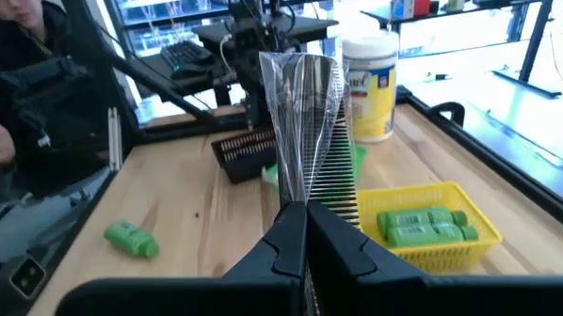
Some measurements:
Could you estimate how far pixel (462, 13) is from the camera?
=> 244.3 centimetres.
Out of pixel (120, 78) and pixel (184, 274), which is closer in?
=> Pixel (184, 274).
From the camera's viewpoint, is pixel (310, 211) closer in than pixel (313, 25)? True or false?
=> True.
